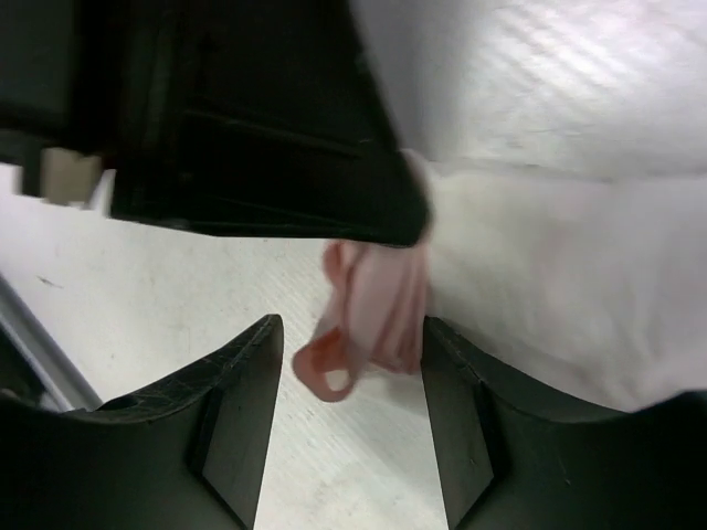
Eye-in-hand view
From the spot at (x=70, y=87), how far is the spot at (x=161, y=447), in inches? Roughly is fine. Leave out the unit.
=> 2
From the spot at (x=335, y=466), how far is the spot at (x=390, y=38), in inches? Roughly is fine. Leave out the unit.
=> 7
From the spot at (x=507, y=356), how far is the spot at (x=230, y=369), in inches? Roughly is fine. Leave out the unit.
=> 4
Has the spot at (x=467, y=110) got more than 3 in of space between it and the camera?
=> yes
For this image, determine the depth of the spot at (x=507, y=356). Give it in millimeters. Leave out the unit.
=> 143
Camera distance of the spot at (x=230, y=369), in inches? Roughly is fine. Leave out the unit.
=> 4
